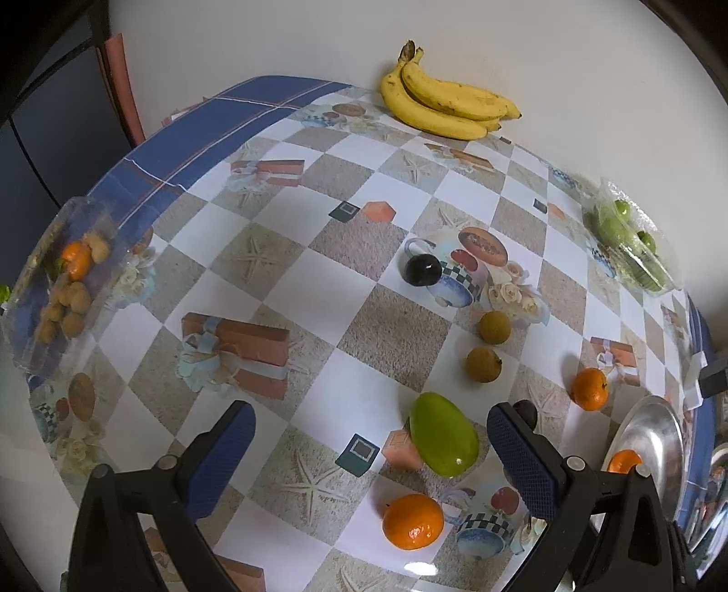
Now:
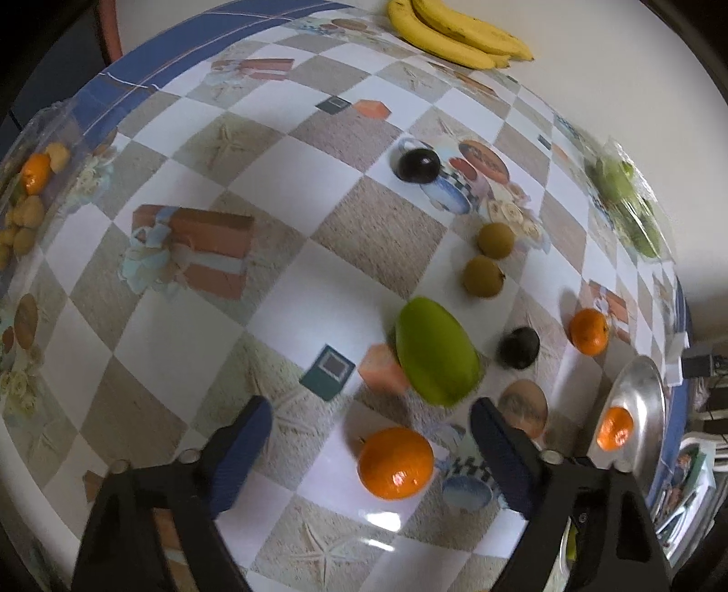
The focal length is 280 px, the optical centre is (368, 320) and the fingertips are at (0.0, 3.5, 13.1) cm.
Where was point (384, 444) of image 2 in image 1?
[403, 506]
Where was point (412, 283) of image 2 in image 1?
[423, 377]
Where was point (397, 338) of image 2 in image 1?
[410, 424]
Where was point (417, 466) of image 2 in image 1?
[429, 522]
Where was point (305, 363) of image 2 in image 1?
[339, 448]
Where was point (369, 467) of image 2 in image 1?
[391, 525]
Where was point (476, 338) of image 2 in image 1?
[480, 417]
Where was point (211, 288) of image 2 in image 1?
[259, 390]
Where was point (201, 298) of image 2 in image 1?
[251, 398]
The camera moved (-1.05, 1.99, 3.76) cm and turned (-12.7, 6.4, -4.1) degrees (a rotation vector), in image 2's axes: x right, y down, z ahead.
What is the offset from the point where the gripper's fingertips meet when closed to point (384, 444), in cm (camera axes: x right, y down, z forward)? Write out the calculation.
In image 1: (403, 506)
Lens distortion: too large to triangulate
Estimated depth ≈ 11.6 cm
Right of the camera ≈ 0.7 cm
Down from the camera ≈ 5.5 cm
Offset = (right, down, depth) - fingertips = (0.7, 5.5, 11.6) - (0.0, 3.5, 13.1) = (0.7, 2.0, -1.5) cm
Would closing now pinch that exact spot? maybe
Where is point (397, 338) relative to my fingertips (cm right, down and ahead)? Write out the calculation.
In image 1: (410, 424)
Lens distortion: too large to triangulate
Estimated depth ≈ 13.5 cm
Right of the camera = (x - centre x) · depth / focal length = (397 - 368) · 13.5 / 280 = 1.4 cm
Down from the camera = (y - centre y) · depth / focal length = (338 - 320) · 13.5 / 280 = 0.9 cm
Offset = (right, down, depth) - fingertips = (1.4, 0.9, 13.5) - (0.0, 3.5, 13.1) = (1.4, -2.6, 0.4) cm
Would closing now pinch that exact spot? no
